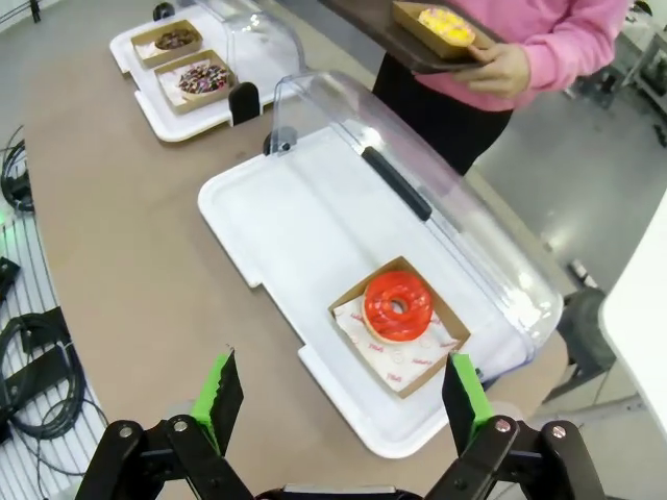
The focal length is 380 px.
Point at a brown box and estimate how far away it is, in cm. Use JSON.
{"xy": [454, 327], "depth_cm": 47.6}
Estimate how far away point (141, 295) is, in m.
0.462
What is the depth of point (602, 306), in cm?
57.8
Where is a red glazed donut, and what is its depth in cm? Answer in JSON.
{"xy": [394, 291], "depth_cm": 46.9}
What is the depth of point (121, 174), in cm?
54.2
